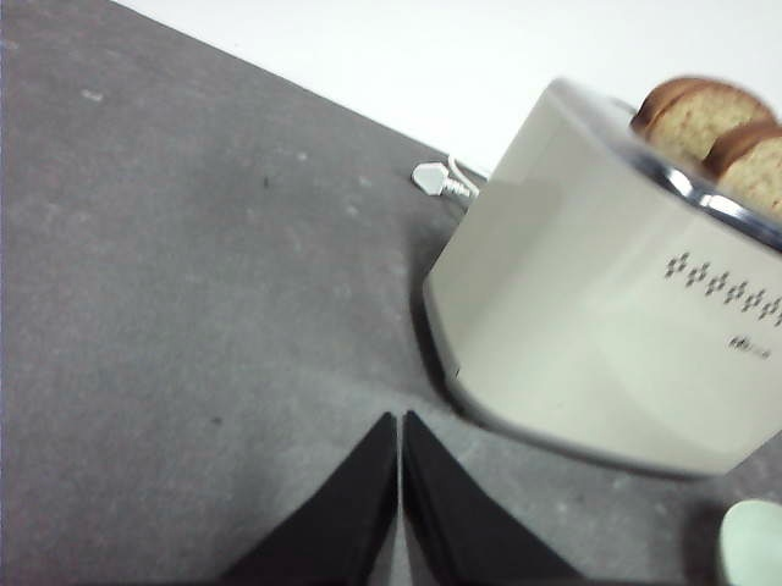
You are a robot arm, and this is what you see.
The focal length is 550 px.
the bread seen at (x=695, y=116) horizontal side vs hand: right
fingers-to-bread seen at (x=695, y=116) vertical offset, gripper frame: up by 5.4 centimetres
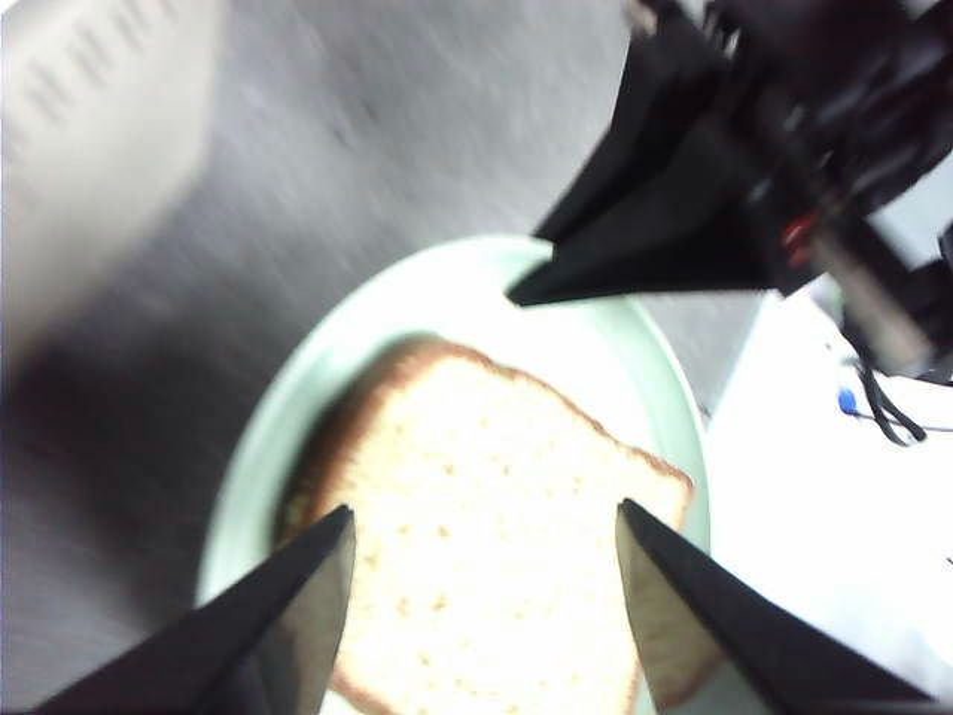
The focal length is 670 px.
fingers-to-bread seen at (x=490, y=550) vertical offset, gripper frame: down by 4.3 centimetres
